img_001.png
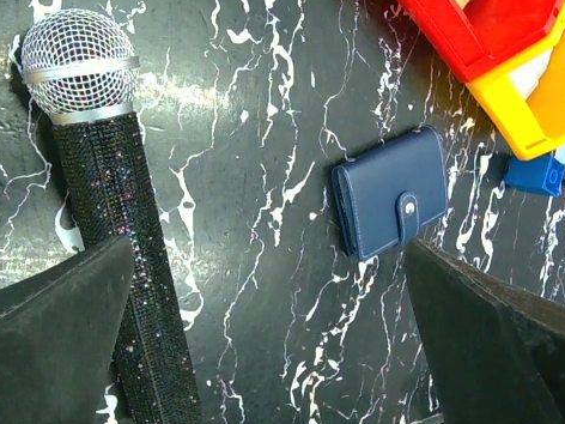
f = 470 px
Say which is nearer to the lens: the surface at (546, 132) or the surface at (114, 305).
surface at (114, 305)

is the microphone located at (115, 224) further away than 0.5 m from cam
no

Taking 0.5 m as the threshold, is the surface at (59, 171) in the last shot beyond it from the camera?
no

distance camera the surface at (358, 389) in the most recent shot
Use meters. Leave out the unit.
0.403

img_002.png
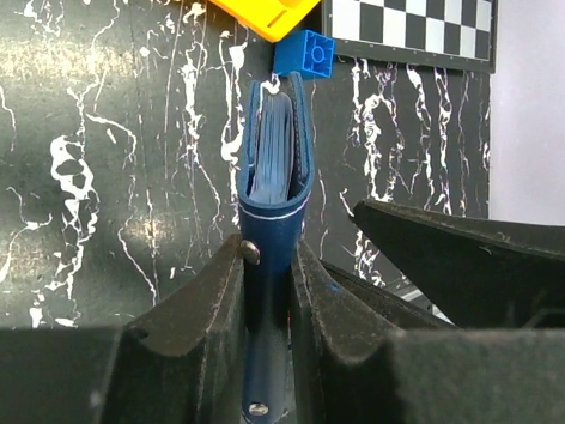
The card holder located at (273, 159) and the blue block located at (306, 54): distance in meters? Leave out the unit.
0.280

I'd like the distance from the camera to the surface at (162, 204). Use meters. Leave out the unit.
0.353

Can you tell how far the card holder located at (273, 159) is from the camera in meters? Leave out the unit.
0.121

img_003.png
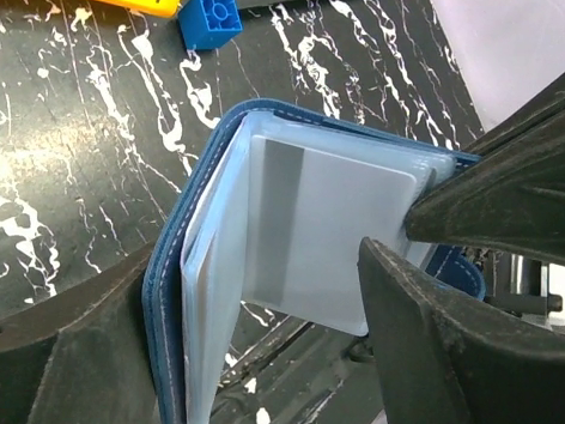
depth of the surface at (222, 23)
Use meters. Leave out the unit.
0.369

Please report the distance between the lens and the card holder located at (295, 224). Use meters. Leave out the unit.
0.160

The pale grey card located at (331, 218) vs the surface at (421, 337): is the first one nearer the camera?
no

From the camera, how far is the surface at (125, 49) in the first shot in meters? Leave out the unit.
0.204

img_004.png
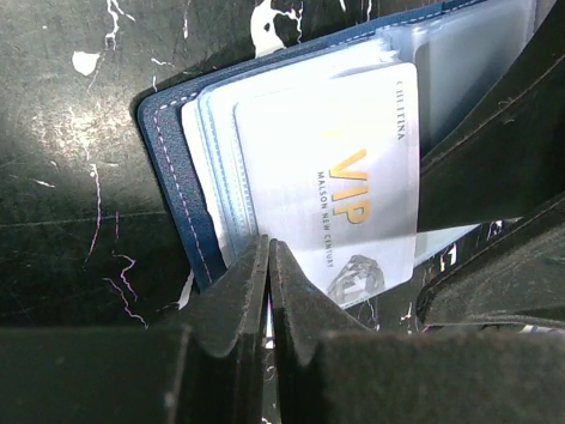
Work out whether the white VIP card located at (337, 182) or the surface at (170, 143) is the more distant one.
white VIP card located at (337, 182)

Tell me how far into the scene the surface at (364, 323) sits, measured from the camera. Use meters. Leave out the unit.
0.235

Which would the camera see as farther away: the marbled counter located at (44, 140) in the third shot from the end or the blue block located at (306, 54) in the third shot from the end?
blue block

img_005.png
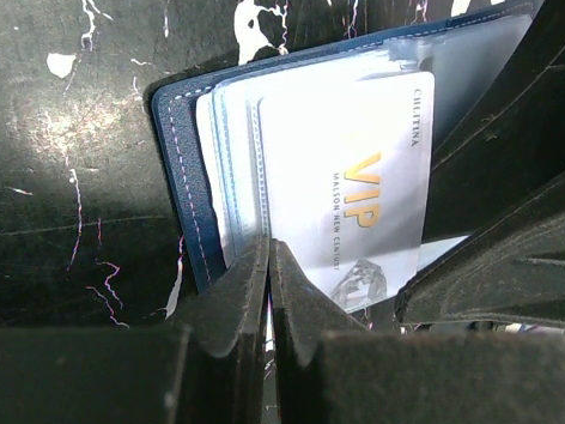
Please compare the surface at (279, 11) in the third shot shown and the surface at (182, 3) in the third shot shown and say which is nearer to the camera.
surface at (182, 3) in the third shot shown

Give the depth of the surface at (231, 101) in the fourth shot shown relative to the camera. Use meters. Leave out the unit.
0.124

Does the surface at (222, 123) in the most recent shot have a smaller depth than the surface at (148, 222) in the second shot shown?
yes

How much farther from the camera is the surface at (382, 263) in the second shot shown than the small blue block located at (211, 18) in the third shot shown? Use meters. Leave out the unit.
0.184

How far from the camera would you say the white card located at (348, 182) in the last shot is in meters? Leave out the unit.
0.146

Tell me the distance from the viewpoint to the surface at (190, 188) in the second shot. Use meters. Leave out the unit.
0.366

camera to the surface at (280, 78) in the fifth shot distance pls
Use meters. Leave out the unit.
0.129

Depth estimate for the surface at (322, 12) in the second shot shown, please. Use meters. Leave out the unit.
0.402

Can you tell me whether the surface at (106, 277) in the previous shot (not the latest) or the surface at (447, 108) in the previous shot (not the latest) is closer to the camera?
surface at (106, 277) in the previous shot (not the latest)

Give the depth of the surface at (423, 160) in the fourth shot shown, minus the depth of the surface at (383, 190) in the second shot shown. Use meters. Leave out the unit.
-0.368

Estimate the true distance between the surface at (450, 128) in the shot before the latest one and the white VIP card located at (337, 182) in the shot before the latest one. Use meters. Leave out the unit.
0.052

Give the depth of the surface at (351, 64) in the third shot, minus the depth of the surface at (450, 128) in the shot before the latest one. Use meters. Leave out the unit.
0.337

